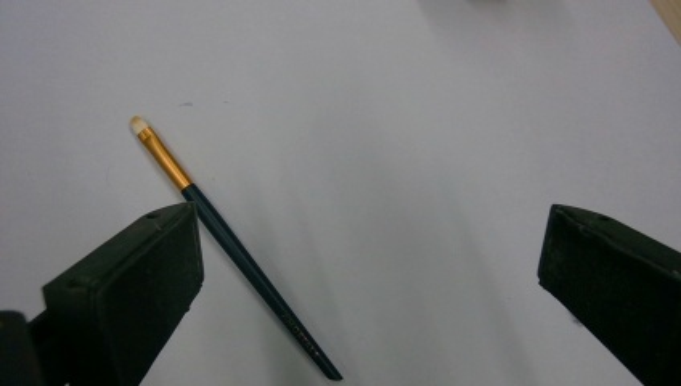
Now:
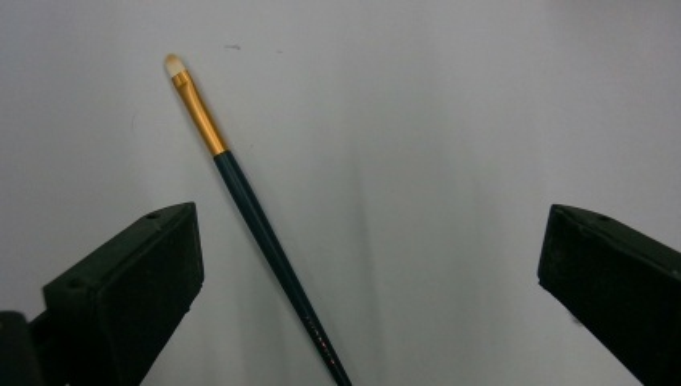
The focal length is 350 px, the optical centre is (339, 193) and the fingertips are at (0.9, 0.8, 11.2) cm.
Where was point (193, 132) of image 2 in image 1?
[160, 174]
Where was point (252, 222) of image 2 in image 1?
[222, 239]
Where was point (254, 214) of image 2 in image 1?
[223, 233]
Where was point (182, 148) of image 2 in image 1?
[152, 189]
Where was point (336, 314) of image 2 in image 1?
[313, 310]
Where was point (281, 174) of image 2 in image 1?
[243, 197]
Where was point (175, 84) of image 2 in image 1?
[141, 138]
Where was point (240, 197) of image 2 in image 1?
[208, 220]
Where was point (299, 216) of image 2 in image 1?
[267, 230]
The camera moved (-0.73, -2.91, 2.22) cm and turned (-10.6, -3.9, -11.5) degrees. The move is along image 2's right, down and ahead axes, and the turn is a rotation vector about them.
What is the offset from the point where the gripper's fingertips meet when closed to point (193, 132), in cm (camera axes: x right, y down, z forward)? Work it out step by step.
Match in image 1: (160, 174)
Lens distortion: small
Without the rotation = (160, 174) rotated by (10.6, 3.9, 11.5) degrees = (197, 76)
Shift in y = 76 - 132 = -56 px
Pixels from centre = 76 - 193 = -117 px
Depth = (focal length * move down - pixels from centre * move ahead) / shift = (350 * (-2.91) - (-117) * 2.22) / (-56) = (-1018.5 - (-259.74)) / (-56) = -758.76 / (-56) = 13.5 cm
Right of the camera = (x - centre x) * depth / focal length = (193 - 339) * 13.5 / 350 = -5.6 cm
Down from the camera = (y - centre y) * depth / focal length = (132 - 193) * 13.5 / 350 = -2.4 cm
From the fingertips = (right, down, depth) - fingertips = (-5.6, -2.4, 13.5) - (0.9, 0.8, 11.2) = (-6.5, -3.2, 2.3) cm
Between the fingers? no
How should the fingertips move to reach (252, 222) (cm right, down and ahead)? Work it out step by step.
Match in image 1: (222, 239)
Lens distortion: small
Without the rotation = (222, 239) rotated by (10.6, 3.9, 11.5) degrees = (248, 153)
Shift in y = 153 - 222 = -69 px
Pixels from centre = 153 - 193 = -40 px
Depth = (focal length * move down - pixels from centre * move ahead) / shift = (350 * (-2.91) - (-40) * 2.22) / (-69) = (-1018.5 - (-88.8)) / (-69) = -929.7 / (-69) = 13.5 cm
Right of the camera = (x - centre x) * depth / focal length = (252 - 339) * 13.5 / 350 = -3.4 cm
Down from the camera = (y - centre y) * depth / focal length = (222 - 193) * 13.5 / 350 = 1.1 cm
From the fingertips = (right, down, depth) - fingertips = (-3.4, 1.1, 13.5) - (0.9, 0.8, 11.2) = (-4.3, 0.3, 2.3) cm
Between the fingers? no
